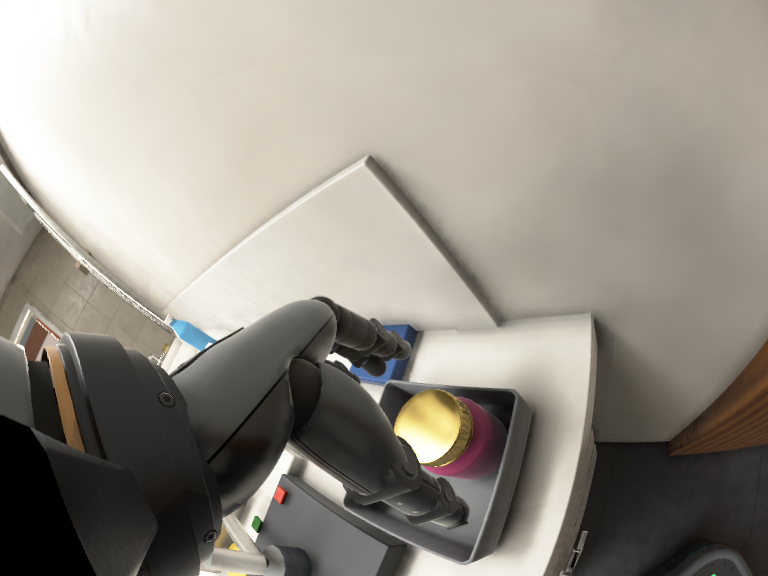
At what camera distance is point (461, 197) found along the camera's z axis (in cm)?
18.9

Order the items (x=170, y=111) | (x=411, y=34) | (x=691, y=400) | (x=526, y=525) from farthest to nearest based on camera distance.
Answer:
(x=691, y=400) → (x=170, y=111) → (x=526, y=525) → (x=411, y=34)

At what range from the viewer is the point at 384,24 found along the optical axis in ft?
0.345

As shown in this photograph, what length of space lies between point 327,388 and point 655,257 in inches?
9.18

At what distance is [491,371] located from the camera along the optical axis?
275 mm

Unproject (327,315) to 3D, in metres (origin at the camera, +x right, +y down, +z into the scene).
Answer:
(-0.023, 0.011, 0.120)

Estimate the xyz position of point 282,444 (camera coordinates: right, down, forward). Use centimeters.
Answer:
(-2.6, 4.0, 6.5)

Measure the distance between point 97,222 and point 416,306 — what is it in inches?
39.38

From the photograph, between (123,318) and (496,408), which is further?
(123,318)

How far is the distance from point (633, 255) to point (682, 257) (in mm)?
44

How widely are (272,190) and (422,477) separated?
9.83 inches

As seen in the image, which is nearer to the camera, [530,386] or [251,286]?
[530,386]

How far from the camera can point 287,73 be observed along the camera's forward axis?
0.468ft

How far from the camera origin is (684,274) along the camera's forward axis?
0.483 feet

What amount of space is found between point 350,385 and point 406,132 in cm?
14.5

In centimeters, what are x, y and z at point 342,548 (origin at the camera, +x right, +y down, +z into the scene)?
(-4.1, 25.7, 21.1)

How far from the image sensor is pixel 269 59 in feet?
0.443

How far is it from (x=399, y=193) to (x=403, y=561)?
325mm

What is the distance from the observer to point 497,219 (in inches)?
7.59

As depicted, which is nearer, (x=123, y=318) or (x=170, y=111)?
(x=170, y=111)

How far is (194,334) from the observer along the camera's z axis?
0.850 metres

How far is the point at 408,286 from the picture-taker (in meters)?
0.291

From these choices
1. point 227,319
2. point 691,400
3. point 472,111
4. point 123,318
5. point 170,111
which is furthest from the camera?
point 123,318
